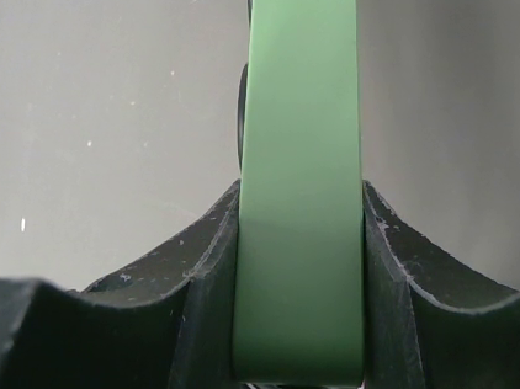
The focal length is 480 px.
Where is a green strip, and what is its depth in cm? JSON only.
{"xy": [298, 297], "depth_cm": 10.3}
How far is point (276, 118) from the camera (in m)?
0.117
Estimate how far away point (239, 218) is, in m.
0.113
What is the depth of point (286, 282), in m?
0.104
